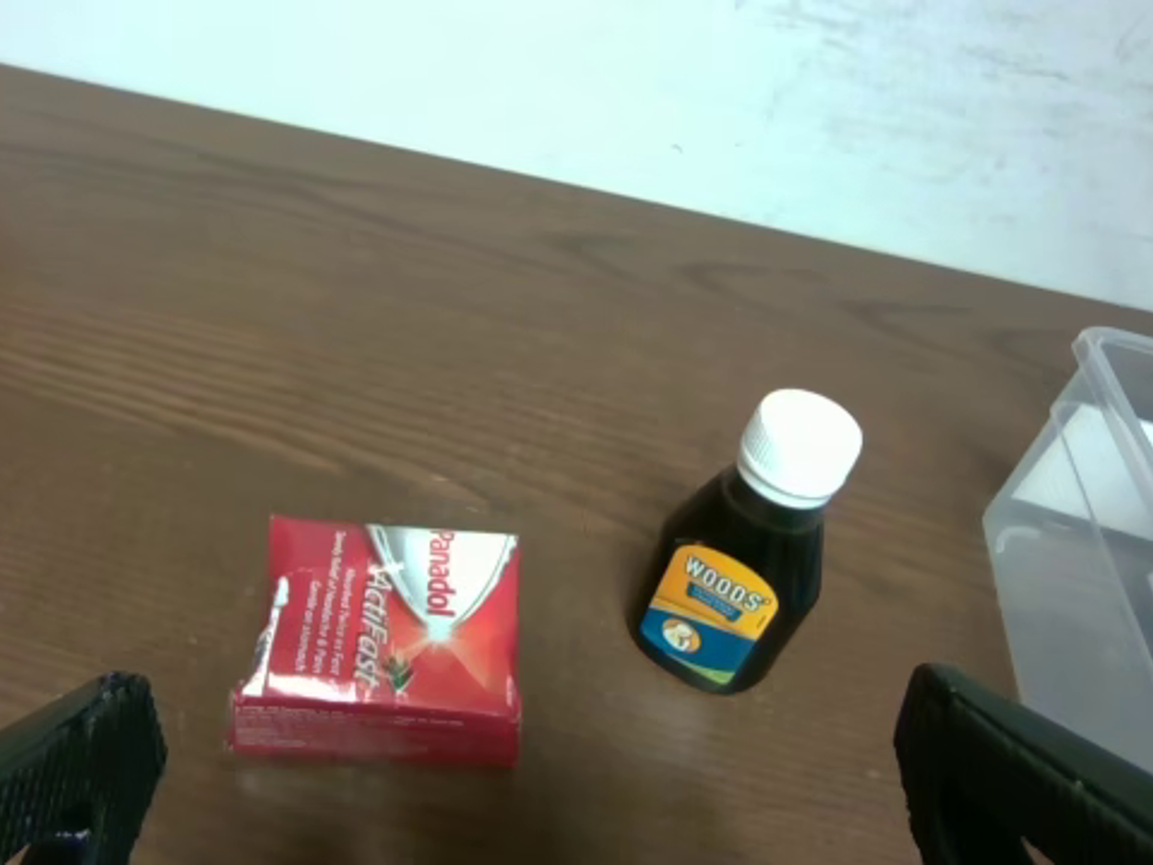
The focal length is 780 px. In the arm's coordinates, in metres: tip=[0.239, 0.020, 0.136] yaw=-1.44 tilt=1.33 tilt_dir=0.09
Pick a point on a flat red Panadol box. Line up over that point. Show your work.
Flat red Panadol box: at (380, 637)
Spot straight below the gripper: below the picture
Gap right in the picture ≈ -0.019 m
Gap up in the picture ≈ 0.091 m
Picture right, in the arm's axes = (cos(yaw), sin(yaw)) = (cos(-1.44), sin(-1.44)) = (0.130, -0.991)
Picture up, in the arm's axes = (-sin(yaw), cos(yaw)) = (0.991, 0.130)
Move = gap right × picture right + gap up × picture up = -0.019 × (0.130, -0.991) + 0.091 × (0.991, 0.130) = (0.088, 0.031) m
Target = tip + move = (0.239, 0.020) + (0.088, 0.031) = (0.327, 0.051) m
Length of the move = √(0.088² + 0.031²) = 0.093 m
Already lined up (within 0.02 m)? 0.093 ≥ 0.02, so no
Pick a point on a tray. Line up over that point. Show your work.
Tray: at (1082, 520)
Spot straight below the gripper: below the picture
Gap right in the picture ≈ 0.236 m
Gap up in the picture ≈ 0.156 m
Picture right, in the arm's axes = (cos(yaw), sin(yaw)) = (cos(-1.44), sin(-1.44)) = (0.130, -0.991)
Picture up, in the arm's axes = (-sin(yaw), cos(yaw)) = (0.991, 0.130)
Move = gap right × picture right + gap up × picture up = 0.236 × (0.130, -0.991) + 0.156 × (0.991, 0.130) = (0.185, -0.214) m
Target = tip + move = (0.239, 0.020) + (0.185, -0.214) = (0.424, -0.194) m
Length of the move = √(0.185² + (-0.214)²) = 0.283 m
Already lined up (within 0.02 m)? 0.283 ≥ 0.02, so no
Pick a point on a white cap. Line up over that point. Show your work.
White cap: at (801, 448)
Spot straight below the gripper: below the picture
Gap right in the picture ≈ 0.087 m
Gap up in the picture ≈ 0.111 m
Picture right, in the arm's axes = (cos(yaw), sin(yaw)) = (cos(-1.44), sin(-1.44)) = (0.130, -0.991)
Picture up, in the arm's axes = (-sin(yaw), cos(yaw)) = (0.991, 0.130)
Move = gap right × picture right + gap up × picture up = 0.087 × (0.130, -0.991) + 0.111 × (0.991, 0.130) = (0.121, -0.072) m
Target = tip + move = (0.239, 0.020) + (0.121, -0.072) = (0.360, -0.052) m
Length of the move = √(0.121² + (-0.072)²) = 0.141 m
Already lined up (within 0.02 m)? 0.141 ≥ 0.02, so no
